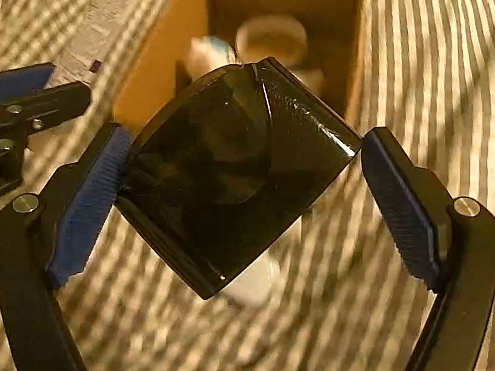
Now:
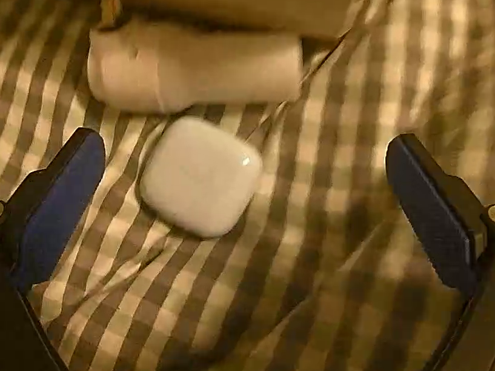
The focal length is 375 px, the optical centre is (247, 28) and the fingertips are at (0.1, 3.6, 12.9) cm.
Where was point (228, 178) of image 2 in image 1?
[259, 277]
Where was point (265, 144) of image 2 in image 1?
[282, 260]
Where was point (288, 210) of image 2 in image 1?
[292, 294]
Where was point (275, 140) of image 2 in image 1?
[288, 258]
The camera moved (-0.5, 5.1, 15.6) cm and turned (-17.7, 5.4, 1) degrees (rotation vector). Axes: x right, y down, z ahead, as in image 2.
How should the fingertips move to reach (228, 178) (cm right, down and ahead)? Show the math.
Match in image 1: (259, 277)
Lens distortion: too large to triangulate
Estimated depth ≈ 15.1 cm
Right of the camera ≈ -0.8 cm
Down from the camera ≈ 6.4 cm
From the fingertips = (right, down, depth) − fingertips = (-0.8, 6.4, 15.1) − (0.1, 3.6, 12.9) = (-0.9, 2.8, 2.2) cm
Would the fingertips close on that exact spot? no
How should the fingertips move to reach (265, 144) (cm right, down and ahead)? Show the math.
Match in image 1: (282, 260)
Lens distortion: too large to triangulate
Estimated depth ≈ 17.2 cm
Right of the camera ≈ 0.9 cm
Down from the camera ≈ 5.5 cm
From the fingertips = (right, down, depth) − fingertips = (0.9, 5.5, 17.2) − (0.1, 3.6, 12.9) = (0.8, 1.9, 4.3) cm
Would the fingertips close on that exact spot? no
